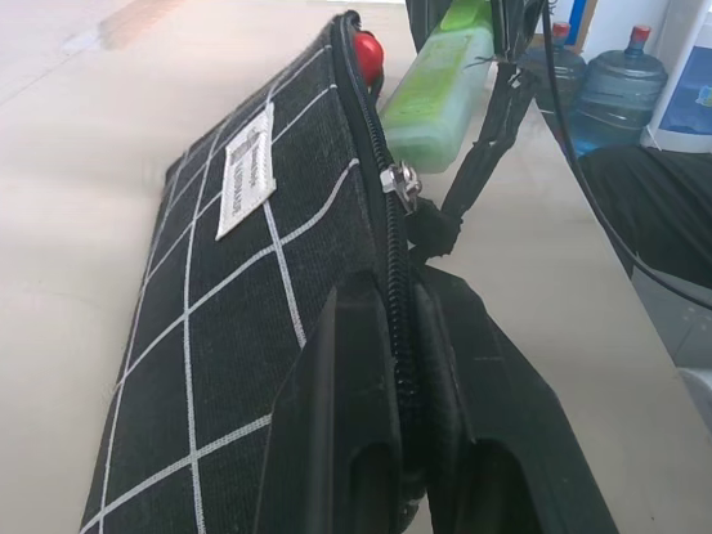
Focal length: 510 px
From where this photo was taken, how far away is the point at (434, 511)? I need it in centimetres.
6.7 cm
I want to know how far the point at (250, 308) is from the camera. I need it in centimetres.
13.7 cm
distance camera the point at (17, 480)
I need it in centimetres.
16.4 cm
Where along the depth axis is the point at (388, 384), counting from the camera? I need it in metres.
0.062 m
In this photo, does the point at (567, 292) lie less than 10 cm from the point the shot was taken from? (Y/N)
N
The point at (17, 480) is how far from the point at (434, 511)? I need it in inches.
6.4 in
